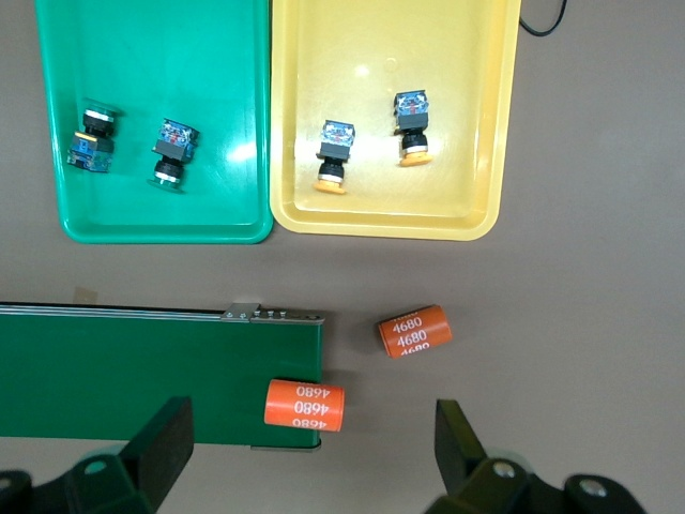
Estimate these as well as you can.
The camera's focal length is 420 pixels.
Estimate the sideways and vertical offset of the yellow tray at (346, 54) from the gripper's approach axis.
Right 1.5 cm; up 25.8 cm.
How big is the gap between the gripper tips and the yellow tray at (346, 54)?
42.9 cm.
